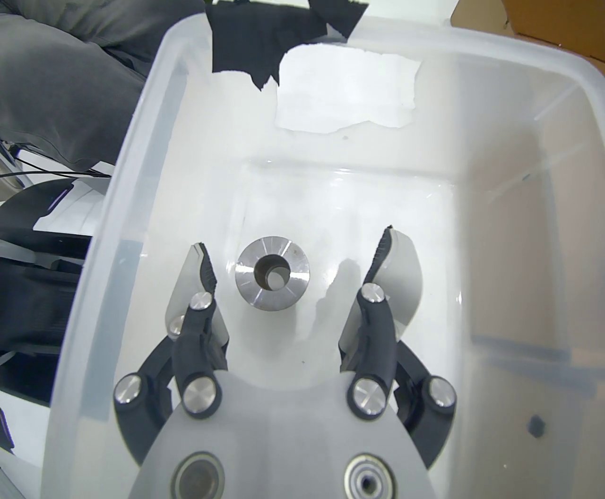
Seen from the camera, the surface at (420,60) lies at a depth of 0.096 m.
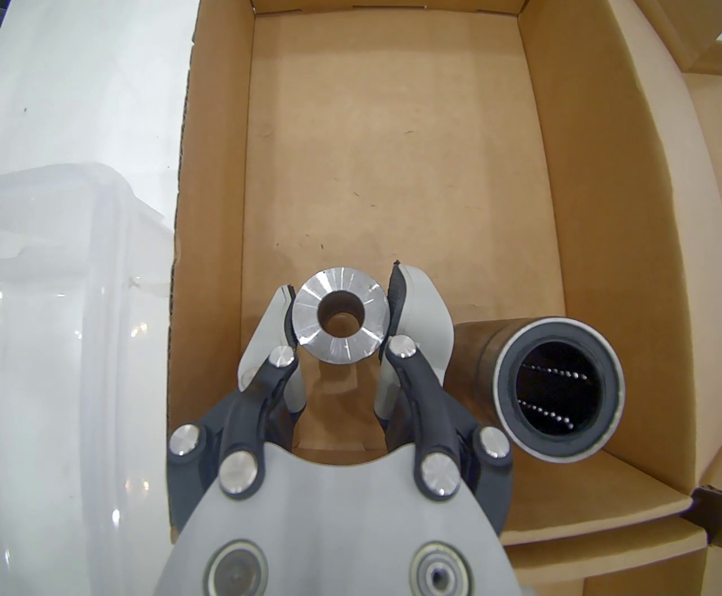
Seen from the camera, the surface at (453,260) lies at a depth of 0.169 m.
